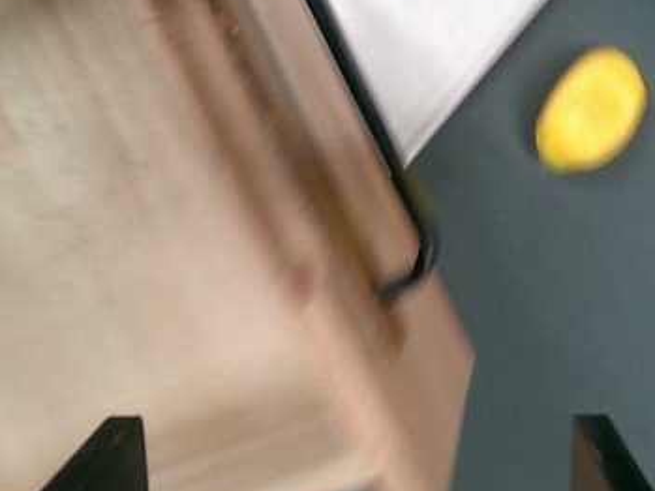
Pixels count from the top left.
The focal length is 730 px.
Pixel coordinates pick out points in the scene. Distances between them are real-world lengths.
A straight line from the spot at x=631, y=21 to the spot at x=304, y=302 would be 38 centimeters long.
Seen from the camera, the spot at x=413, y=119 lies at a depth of 51 centimeters.
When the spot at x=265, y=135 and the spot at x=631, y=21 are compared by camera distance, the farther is the spot at x=631, y=21.
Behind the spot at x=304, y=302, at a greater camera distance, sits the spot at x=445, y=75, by 32 centimeters.
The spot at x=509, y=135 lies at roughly 49 centimeters from the camera.
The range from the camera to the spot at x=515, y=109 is 49 centimeters.
